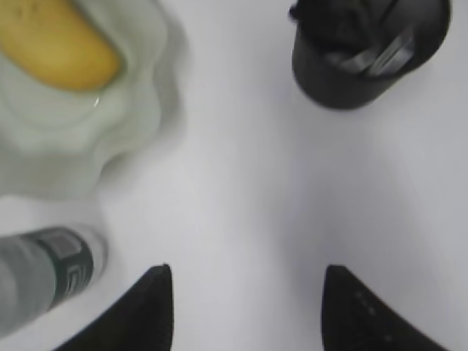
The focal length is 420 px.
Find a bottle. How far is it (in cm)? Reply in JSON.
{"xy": [20, 275], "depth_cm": 23.3}
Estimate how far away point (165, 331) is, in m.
0.110
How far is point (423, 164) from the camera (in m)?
0.321
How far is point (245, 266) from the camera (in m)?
0.330
